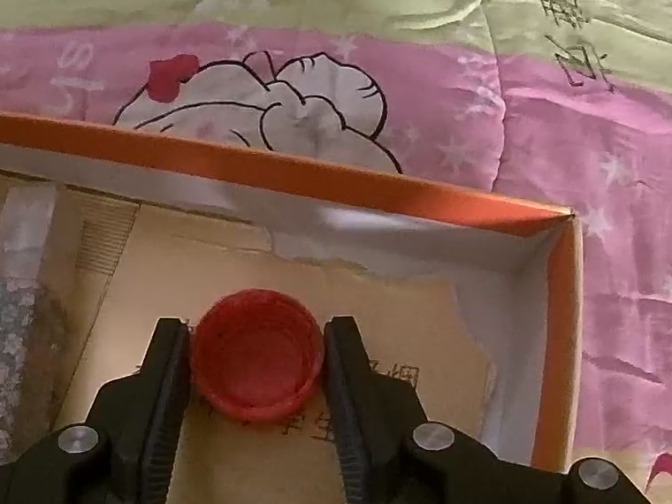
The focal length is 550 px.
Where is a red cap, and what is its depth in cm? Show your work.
Location: (258, 347)
Edge pixels: (256, 289), (256, 421)
Apparent size = 421 - 289 = 132 px
Real size ≈ 3.0 cm
Distance = focal length · real size / apparent size = 550 · 3.0 / 132 = 12.5 cm
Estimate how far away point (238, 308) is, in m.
0.122
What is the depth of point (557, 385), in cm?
9.3
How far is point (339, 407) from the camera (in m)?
0.093
